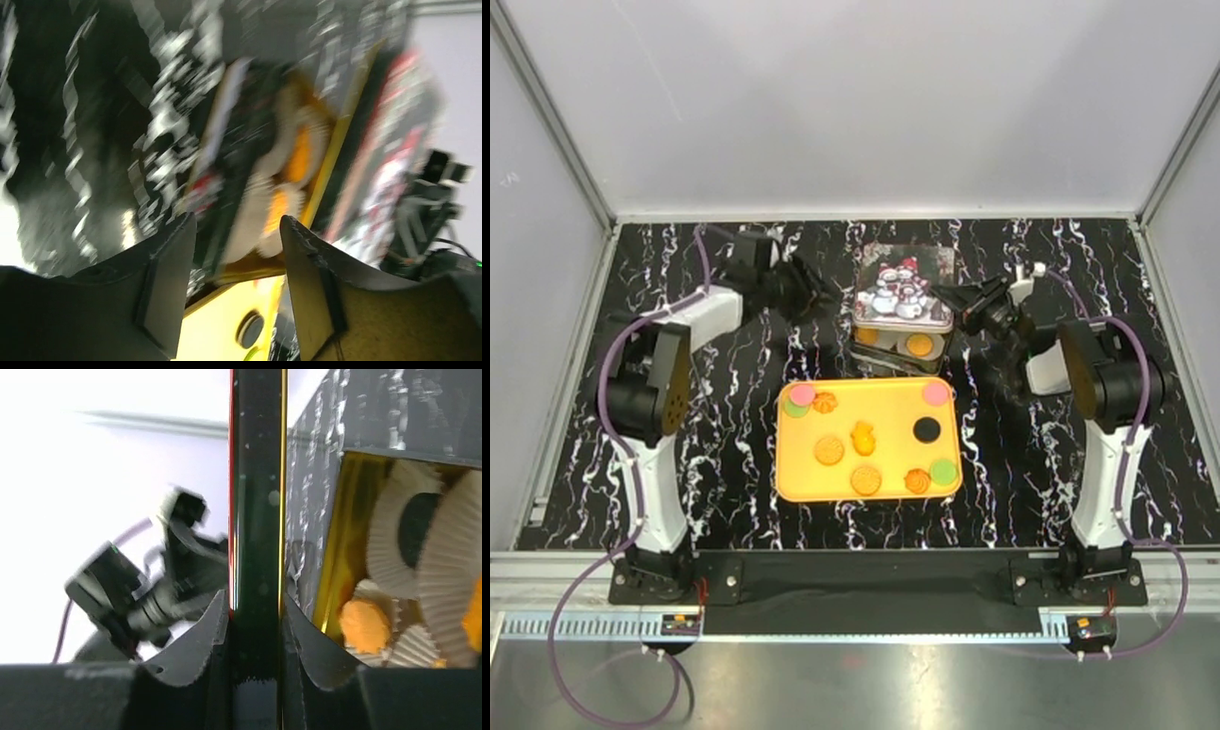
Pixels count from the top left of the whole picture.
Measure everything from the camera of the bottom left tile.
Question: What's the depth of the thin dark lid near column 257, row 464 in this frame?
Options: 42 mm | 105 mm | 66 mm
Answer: 105 mm

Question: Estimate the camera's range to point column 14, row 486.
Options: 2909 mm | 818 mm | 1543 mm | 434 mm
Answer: 818 mm

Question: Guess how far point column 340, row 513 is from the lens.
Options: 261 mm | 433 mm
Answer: 261 mm

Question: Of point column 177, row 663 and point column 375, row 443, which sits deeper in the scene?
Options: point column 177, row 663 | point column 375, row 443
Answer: point column 375, row 443

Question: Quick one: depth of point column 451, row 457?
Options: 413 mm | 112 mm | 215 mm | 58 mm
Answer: 215 mm

